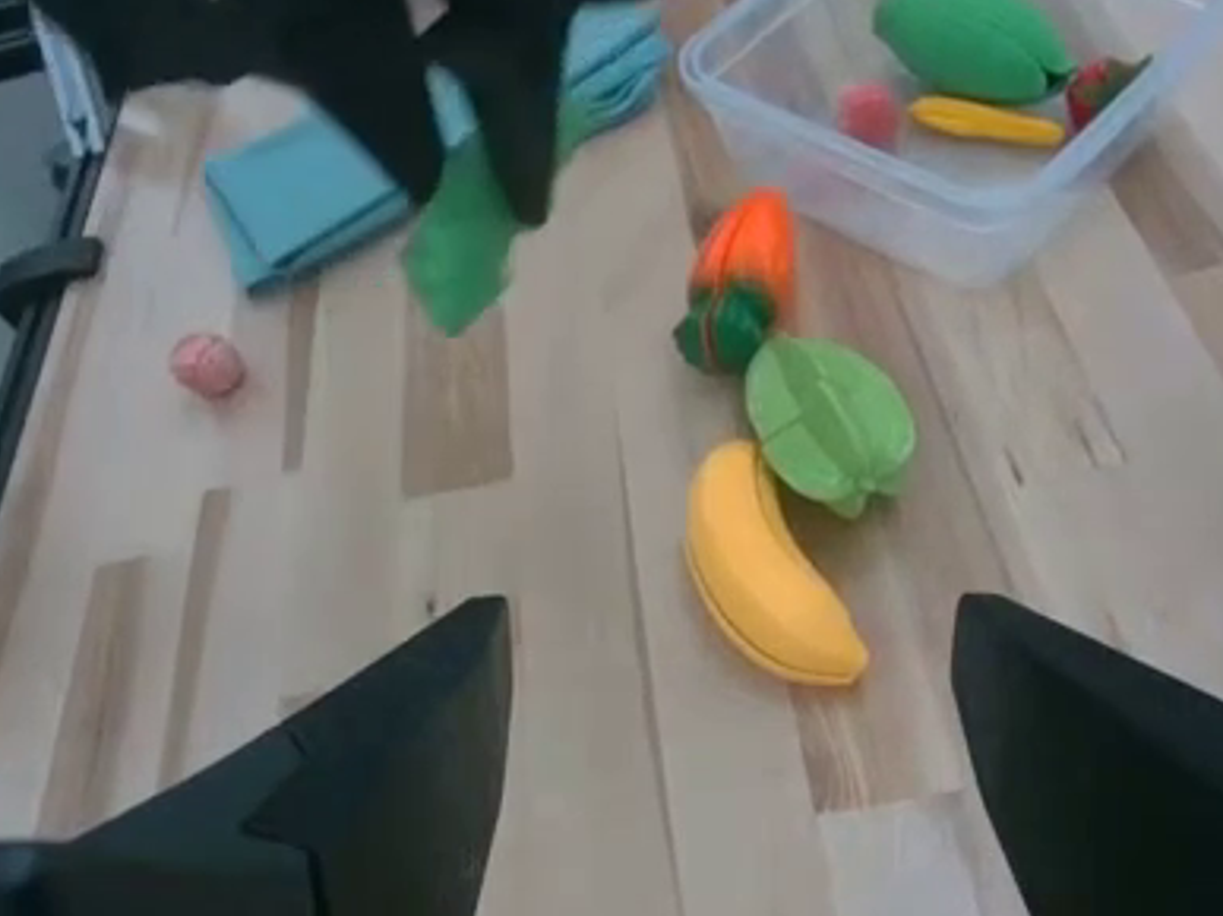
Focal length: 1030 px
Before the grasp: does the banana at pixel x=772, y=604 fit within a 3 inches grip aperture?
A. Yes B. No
A.
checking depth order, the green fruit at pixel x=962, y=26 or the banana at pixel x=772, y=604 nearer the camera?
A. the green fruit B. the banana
B.
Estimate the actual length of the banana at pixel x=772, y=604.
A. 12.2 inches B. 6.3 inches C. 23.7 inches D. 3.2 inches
D.
